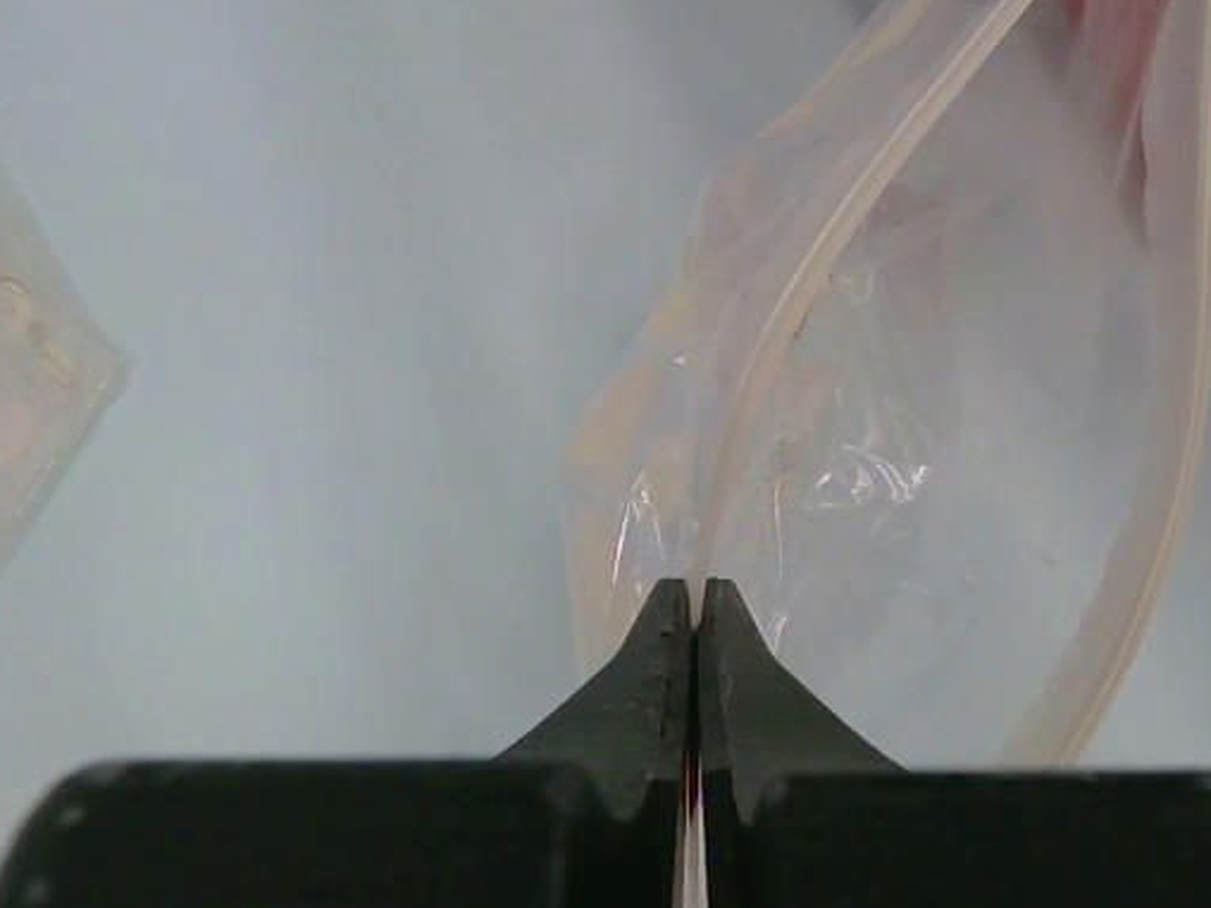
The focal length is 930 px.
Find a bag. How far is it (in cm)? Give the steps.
Location: (907, 399)
Edge pixels: (692, 229), (1206, 375)
Apparent size = sqrt((1206 - 692)^2 + (375 - 229)^2) = 534 px
Real size ≈ 19.9 cm
Distance from the camera = focal length * real size / apparent size = 930 * 19.9 / 534 = 34.7 cm
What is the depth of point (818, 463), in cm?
33.8
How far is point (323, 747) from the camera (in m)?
0.357
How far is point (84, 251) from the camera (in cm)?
43.4
